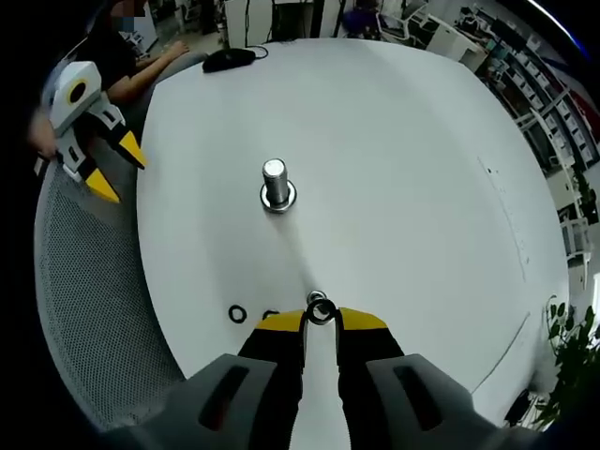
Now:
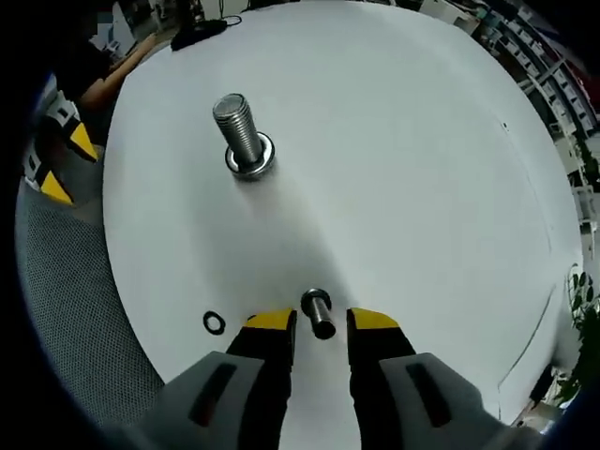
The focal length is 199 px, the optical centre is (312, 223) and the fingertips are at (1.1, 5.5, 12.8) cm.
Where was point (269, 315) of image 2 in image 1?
[282, 316]
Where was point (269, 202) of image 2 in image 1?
[290, 233]
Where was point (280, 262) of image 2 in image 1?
[294, 273]
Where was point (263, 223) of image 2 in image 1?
[284, 248]
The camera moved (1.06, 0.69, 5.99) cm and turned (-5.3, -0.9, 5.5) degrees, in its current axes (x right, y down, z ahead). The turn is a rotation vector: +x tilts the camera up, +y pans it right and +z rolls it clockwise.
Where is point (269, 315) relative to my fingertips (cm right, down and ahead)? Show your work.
Match in image 1: (282, 316)
Lens distortion: too large to triangulate
Estimated depth ≈ 9.2 cm
Right of the camera ≈ -2.2 cm
Down from the camera ≈ 4.7 cm
From the fingertips = (right, down, depth) − fingertips = (-2.2, 4.7, 9.2) − (1.1, 5.5, 12.8) = (-3.3, -0.8, -3.6) cm
Between the fingers? maybe
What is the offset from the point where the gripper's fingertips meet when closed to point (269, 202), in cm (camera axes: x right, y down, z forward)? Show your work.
Match in image 1: (290, 233)
Lens distortion: too large to triangulate
Estimated depth ≈ 14.1 cm
Right of the camera = (x − centre x) × depth ÷ focal length = (269 − 312) × 14.1 ÷ 199 = -3.0 cm
Down from the camera = (y − centre y) × depth ÷ focal length = (202 − 223) × 14.1 ÷ 199 = -1.5 cm
From the fingertips = (right, down, depth) − fingertips = (-3.0, -1.5, 14.1) − (1.1, 5.5, 12.8) = (-4.1, -7.0, 1.3) cm
Between the fingers? no
